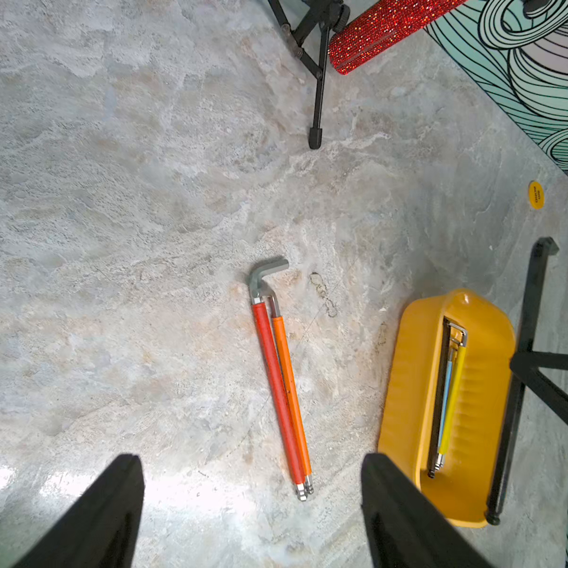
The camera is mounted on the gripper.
[INFO] gripper advance to level with the red glitter microphone @ 391,20: 11.9 inches.
[INFO] L/R of the red glitter microphone @ 391,20 w.r.t. gripper: Right.
[INFO] Vertical gripper aim correction toward the red glitter microphone @ 391,20 (wrist cam): Up.
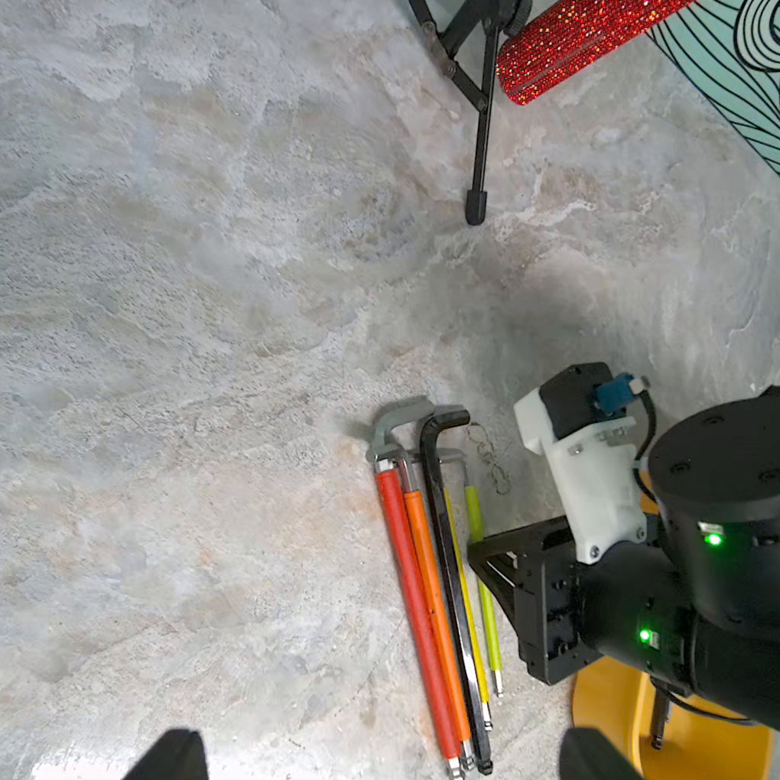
[INFO] gripper advance to level with the black tripod @ 444,44: 14.8 inches.
[INFO] L/R of the red glitter microphone @ 586,25 w.r.t. gripper: Right.
[INFO] Vertical gripper aim correction toward the black tripod @ 444,44 (wrist cam): Up.
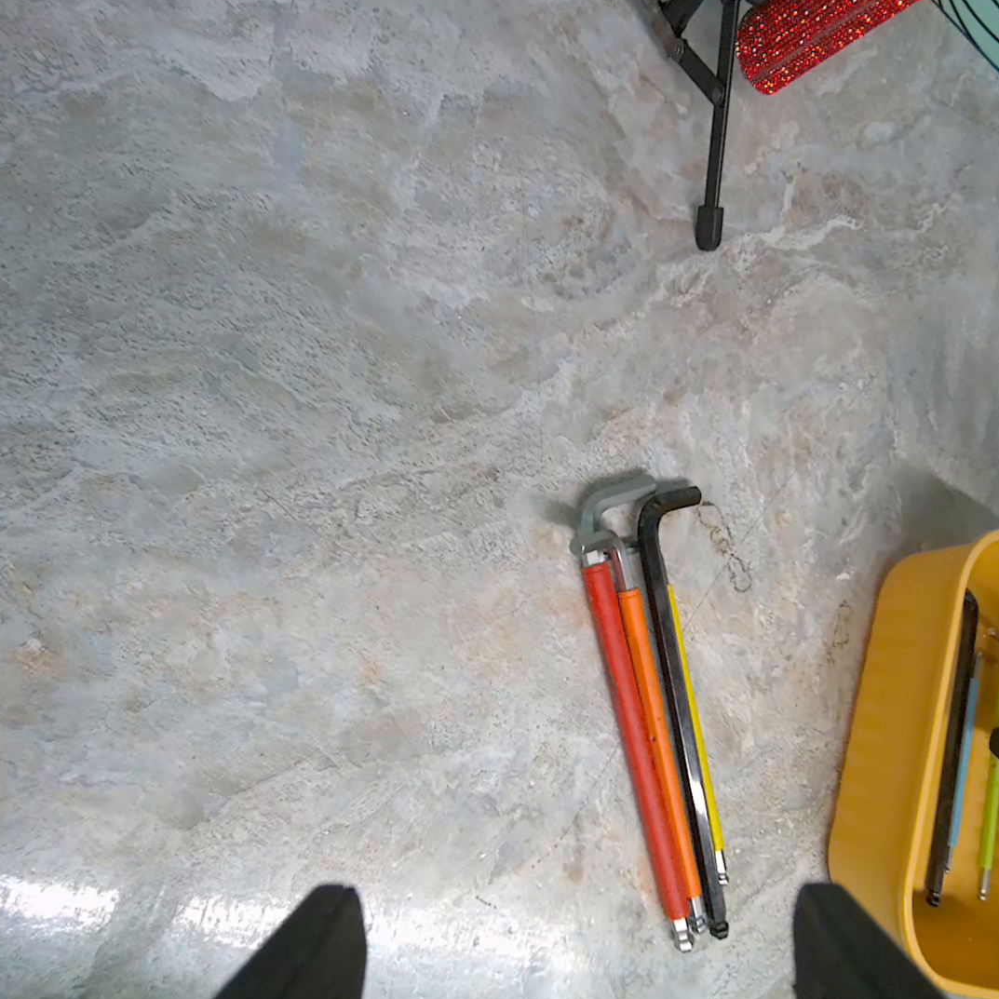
[INFO] gripper advance to level with the red glitter microphone @ 777,47: 12.9 inches.
[INFO] L/R of the red glitter microphone @ 777,47 w.r.t. gripper: Right.
[INFO] Vertical gripper aim correction toward the red glitter microphone @ 777,47 (wrist cam): Up.
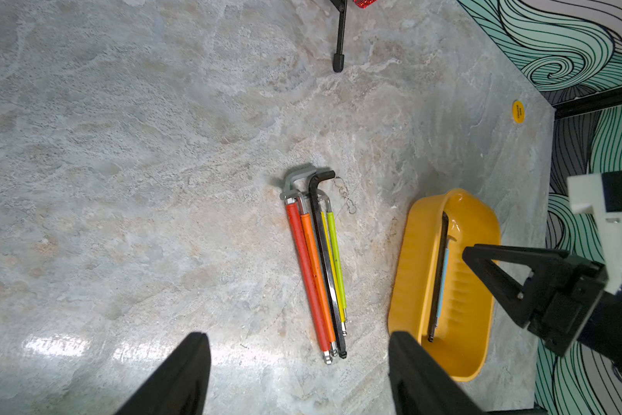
[INFO] gripper advance to level with the yellow storage box @ 456,348: 8.1 inches.
[INFO] L/R of the yellow storage box @ 456,348 w.r.t. gripper: Right.
[INFO] Vertical gripper aim correction toward the yellow storage box @ 456,348 (wrist cam): Down.
